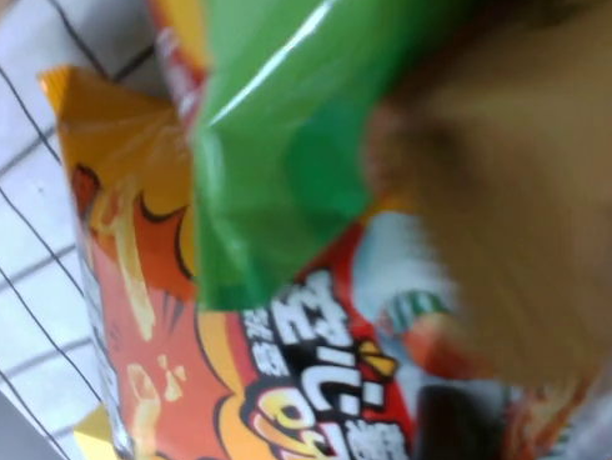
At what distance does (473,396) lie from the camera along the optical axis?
4.04 inches

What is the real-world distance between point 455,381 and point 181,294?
0.204 feet

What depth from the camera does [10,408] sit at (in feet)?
1.32

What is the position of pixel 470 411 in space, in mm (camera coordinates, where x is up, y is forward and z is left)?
(-25, 101, -22)

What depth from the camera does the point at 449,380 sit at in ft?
0.35

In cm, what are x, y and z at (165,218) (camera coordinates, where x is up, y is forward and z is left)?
(0.2, 15.5, 2.9)

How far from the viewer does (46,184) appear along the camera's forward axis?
287 millimetres

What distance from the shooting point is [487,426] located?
10.1 centimetres

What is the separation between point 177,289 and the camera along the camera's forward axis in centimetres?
14.8

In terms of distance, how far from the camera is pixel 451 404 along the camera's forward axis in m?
0.10

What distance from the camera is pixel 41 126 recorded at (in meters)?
0.27

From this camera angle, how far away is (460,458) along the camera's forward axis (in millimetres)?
87

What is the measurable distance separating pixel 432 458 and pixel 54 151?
0.721ft

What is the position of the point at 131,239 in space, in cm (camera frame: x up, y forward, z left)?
(-0.2, 15.9, 3.6)
